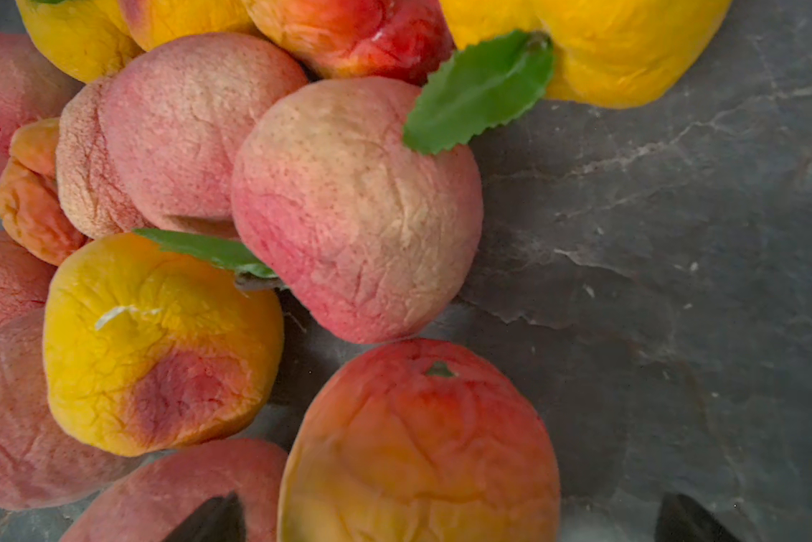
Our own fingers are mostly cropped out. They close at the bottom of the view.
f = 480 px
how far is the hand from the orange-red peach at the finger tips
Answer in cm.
~1.0 cm
